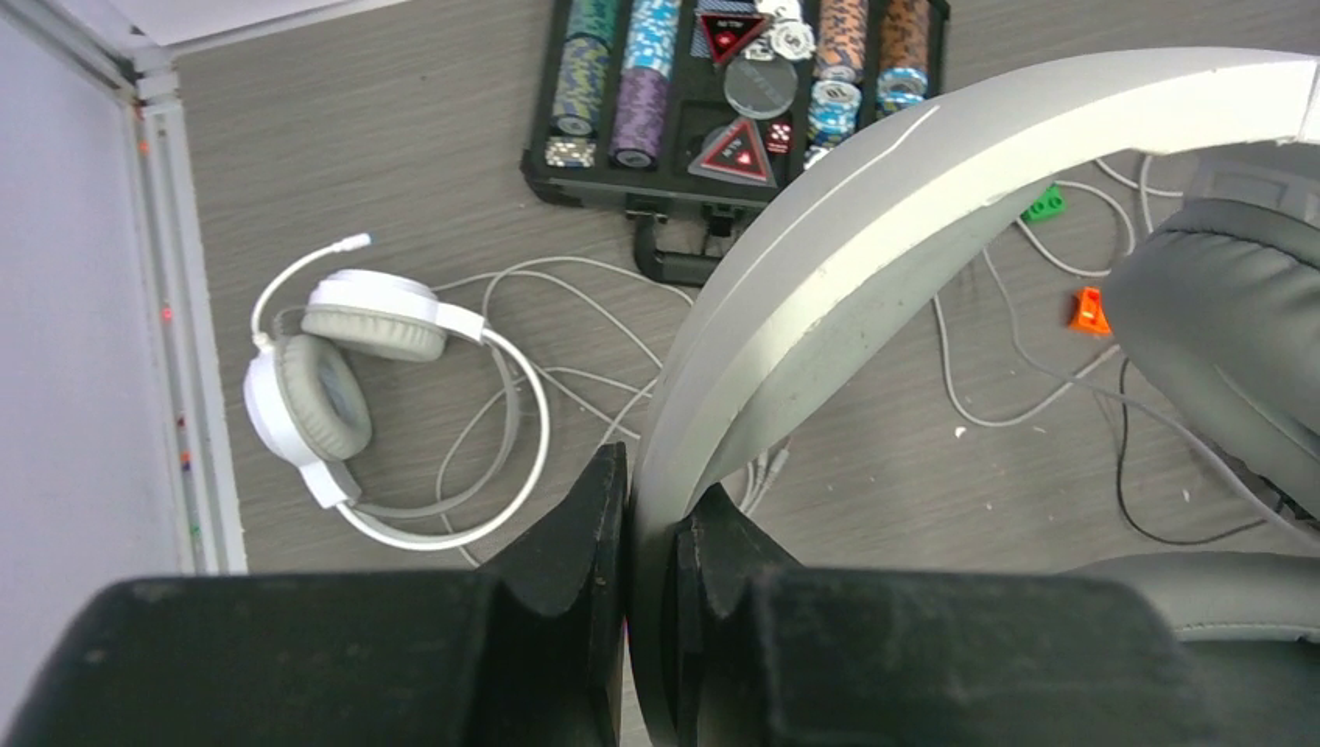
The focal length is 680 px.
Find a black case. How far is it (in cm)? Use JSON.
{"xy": [657, 193], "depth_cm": 53.0}
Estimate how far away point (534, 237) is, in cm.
58.1
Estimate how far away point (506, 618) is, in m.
0.039
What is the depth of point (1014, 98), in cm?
8.9
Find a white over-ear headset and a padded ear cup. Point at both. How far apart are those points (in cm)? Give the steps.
White over-ear headset: at (372, 312), depth ≈ 47.3 cm
Padded ear cup: at (318, 385), depth ≈ 47.2 cm
Offset across the image ≈ 6.4 cm
Depth offset = 47.3 - 47.2 = 0.1 cm
Straight-line distance = sqrt(offset across the image^2 + depth offset^2) = sqrt(6.4^2 + 0.1^2) = 6.4 cm
